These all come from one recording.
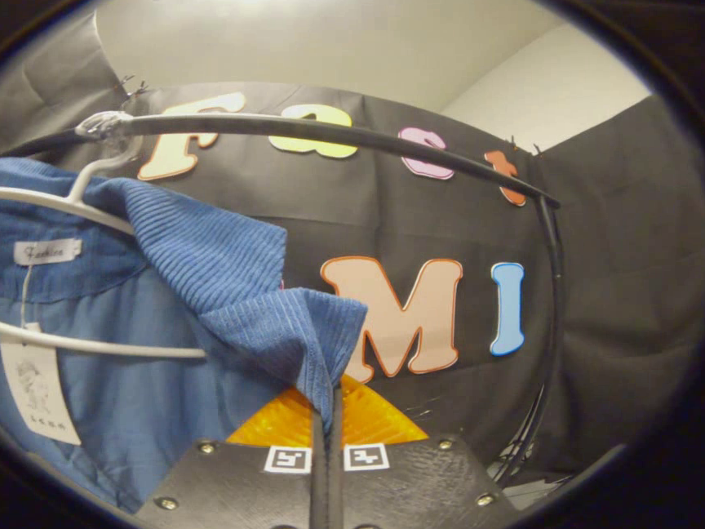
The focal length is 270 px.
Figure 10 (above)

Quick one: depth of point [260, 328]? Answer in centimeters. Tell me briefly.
Measured from the camera, point [260, 328] is 12.3 centimetres away.
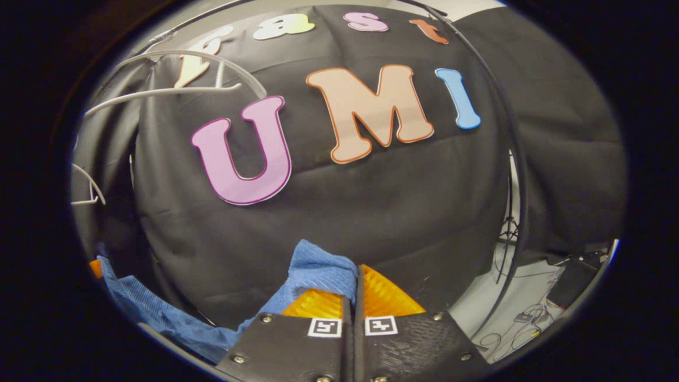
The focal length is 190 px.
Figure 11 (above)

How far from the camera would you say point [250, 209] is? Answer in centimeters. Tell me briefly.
The distance between the lens and point [250, 209] is 44.6 centimetres.
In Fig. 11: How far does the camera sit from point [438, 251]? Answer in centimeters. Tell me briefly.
In camera coordinates, point [438, 251] has a depth of 53.3 centimetres.
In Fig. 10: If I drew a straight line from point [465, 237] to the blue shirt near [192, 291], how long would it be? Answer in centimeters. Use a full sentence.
Going straight from point [465, 237] to the blue shirt near [192, 291] covers 66.9 centimetres.
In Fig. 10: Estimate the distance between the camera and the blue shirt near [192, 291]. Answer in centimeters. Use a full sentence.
Measured from the camera, the blue shirt near [192, 291] is 12.4 centimetres away.
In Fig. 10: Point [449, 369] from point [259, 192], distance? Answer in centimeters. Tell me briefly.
The distance from point [449, 369] to point [259, 192] is 63.5 centimetres.
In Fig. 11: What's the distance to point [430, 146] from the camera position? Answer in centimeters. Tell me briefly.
The distance from the camera to point [430, 146] is 51.1 centimetres.
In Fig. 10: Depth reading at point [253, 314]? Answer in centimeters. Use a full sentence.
From where the picture was taken, point [253, 314] is about 12.6 centimetres away.
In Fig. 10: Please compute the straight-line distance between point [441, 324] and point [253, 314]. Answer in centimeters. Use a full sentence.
The actual distance between point [441, 324] and point [253, 314] is close to 51.8 centimetres.
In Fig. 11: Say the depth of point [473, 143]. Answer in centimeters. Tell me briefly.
The depth of point [473, 143] is 54.6 centimetres.
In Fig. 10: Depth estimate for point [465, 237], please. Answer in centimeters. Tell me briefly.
Point [465, 237] is at a depth of 65.5 centimetres.
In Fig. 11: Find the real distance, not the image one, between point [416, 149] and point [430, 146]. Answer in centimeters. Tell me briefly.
The distance separating point [416, 149] and point [430, 146] is roughly 5.7 centimetres.
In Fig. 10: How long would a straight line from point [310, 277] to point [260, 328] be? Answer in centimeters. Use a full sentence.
The real-world distance between point [310, 277] and point [260, 328] is approximately 37.6 centimetres.
